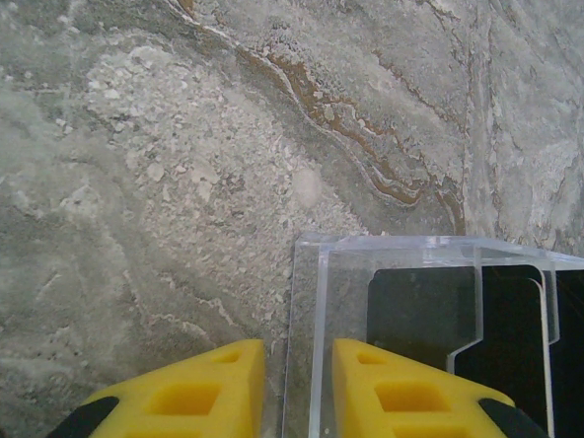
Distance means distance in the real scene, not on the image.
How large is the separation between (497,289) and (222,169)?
7.3cm

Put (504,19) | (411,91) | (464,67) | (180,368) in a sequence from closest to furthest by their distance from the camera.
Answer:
(180,368), (411,91), (464,67), (504,19)

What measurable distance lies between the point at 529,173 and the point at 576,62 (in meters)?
0.217

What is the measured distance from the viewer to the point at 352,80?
0.462 feet

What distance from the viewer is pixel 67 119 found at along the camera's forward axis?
0.078 meters

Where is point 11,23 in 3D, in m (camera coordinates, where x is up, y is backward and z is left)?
(0.038, -0.073, 0.054)

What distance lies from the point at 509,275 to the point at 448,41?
15.3 centimetres

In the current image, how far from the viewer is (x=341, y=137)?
0.134m

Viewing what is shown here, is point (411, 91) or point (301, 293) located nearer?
point (301, 293)

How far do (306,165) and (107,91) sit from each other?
59 mm

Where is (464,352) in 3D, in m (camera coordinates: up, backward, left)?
(-0.033, -0.094, -0.042)

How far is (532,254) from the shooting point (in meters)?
0.237

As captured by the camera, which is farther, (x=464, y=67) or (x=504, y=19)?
(x=504, y=19)

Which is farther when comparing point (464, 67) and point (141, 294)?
point (464, 67)

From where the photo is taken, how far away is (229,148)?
0.103 meters

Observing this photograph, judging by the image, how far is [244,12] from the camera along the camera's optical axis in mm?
111

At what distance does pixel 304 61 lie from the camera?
0.411 ft

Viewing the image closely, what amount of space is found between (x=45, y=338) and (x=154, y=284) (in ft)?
0.074

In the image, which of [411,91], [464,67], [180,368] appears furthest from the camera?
[464,67]

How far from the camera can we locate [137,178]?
3.41 inches

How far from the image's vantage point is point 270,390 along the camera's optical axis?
0.104 metres

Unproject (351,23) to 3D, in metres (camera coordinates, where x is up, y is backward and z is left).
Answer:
(0.074, -0.144, -0.022)

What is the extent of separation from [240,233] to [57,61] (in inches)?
2.19
